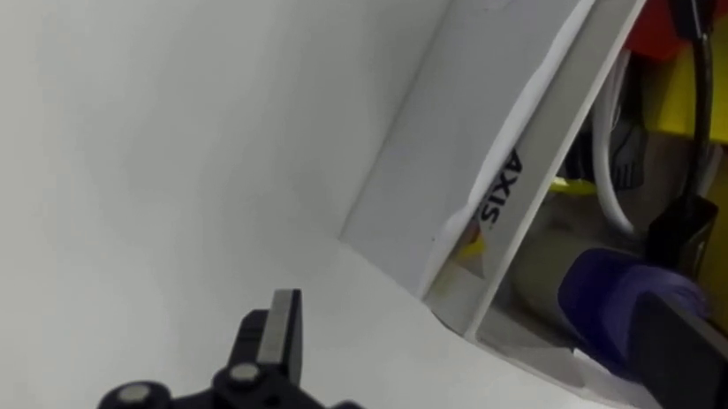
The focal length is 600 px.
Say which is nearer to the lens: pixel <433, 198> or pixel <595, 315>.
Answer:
pixel <433, 198>
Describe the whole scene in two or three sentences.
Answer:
An open white box sits at an angle on a plain white surface, holding cables, a purple-and-beige rounded item and some red and yellow objects. Part of a black gripper or mount with metallic round fasteners shows at the bottom, and another dark piece is at the lower right.
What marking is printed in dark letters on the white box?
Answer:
The word "AXIS"
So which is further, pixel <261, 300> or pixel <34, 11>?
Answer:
pixel <261, 300>
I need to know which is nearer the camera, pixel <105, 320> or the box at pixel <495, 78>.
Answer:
the box at pixel <495, 78>
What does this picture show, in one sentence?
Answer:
It shows a white open box of cables and assorted colourful items on a white surface, with dark gripper parts at the edges of the view.
